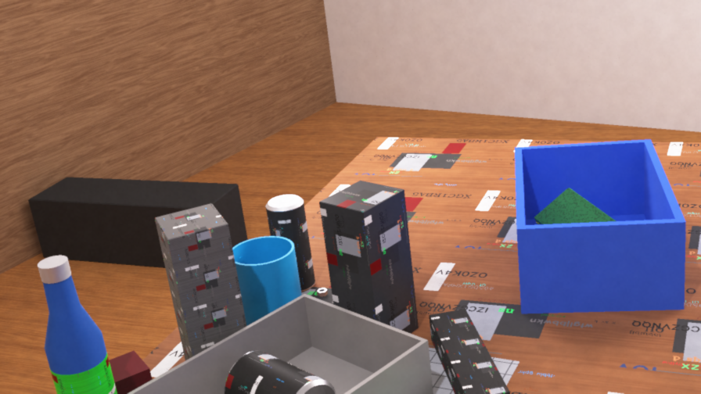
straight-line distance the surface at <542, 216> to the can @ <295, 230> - 34.7 centimeters.
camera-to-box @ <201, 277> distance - 106.6 centimeters.
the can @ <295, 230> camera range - 128.3 centimeters.
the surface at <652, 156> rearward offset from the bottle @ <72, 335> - 36.6 centimeters.
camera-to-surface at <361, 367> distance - 111.6 centimeters.
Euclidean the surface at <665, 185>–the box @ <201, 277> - 61.5 centimeters.
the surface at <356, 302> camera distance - 113.6 centimeters.
